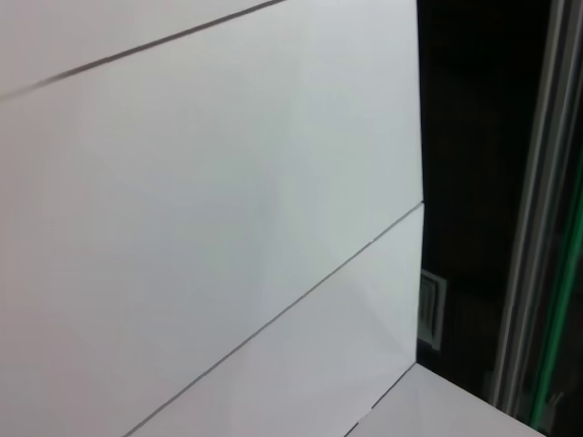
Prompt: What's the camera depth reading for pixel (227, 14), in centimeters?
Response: Pixel (227, 14) sits about 60.3 centimetres away.

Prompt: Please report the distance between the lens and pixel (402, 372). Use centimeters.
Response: It's 111.8 centimetres away.

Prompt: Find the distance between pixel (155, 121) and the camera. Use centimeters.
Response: Close to 57.7 centimetres.

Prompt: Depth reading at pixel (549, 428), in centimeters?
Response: Somewhere near 268.2 centimetres.

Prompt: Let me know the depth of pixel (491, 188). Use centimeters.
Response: Pixel (491, 188) sits about 224.2 centimetres away.

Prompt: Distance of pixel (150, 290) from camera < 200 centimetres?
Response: Yes

